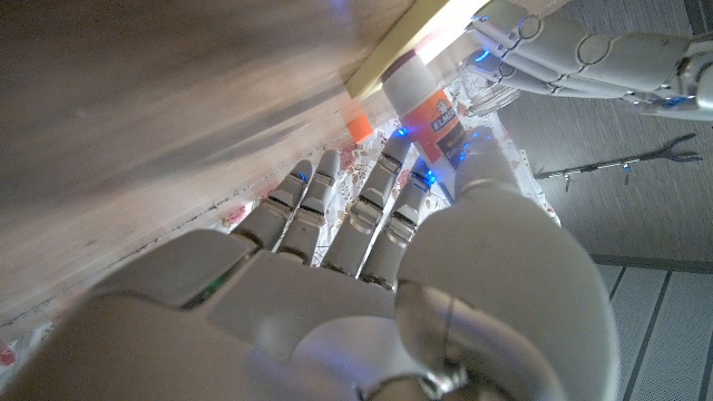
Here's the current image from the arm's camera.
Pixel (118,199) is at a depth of 11.3 cm.
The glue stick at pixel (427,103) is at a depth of 12.1 cm.
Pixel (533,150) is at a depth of 178.5 cm.
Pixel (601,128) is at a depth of 142.4 cm.
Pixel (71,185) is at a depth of 8.0 cm.
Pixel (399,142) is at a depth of 14.0 cm.
